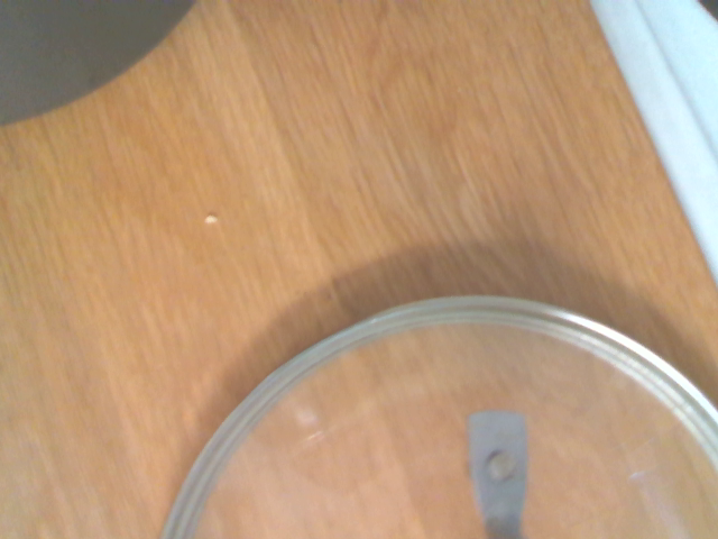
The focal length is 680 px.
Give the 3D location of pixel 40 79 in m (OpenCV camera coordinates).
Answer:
(-0.086, -0.050, 0.185)

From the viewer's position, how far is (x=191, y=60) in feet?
0.644

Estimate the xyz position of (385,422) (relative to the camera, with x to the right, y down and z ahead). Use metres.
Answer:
(0.007, 0.043, 0.183)

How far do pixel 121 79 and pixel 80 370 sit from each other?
0.081 metres

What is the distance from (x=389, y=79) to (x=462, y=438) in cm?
10.4

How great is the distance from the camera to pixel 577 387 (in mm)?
187

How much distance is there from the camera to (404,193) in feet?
0.631

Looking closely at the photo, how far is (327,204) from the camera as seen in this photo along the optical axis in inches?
7.50

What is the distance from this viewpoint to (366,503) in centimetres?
18.0

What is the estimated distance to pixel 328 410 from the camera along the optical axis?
18.3 cm

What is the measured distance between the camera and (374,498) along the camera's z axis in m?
0.180

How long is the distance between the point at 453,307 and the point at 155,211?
86 millimetres

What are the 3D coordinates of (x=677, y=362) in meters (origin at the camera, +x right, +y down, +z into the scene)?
(0.088, 0.028, 0.191)

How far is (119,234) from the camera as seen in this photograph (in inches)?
7.31

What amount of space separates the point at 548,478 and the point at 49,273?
144mm

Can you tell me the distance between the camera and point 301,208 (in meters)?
0.190

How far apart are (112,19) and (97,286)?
73 millimetres

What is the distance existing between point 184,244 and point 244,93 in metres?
0.047
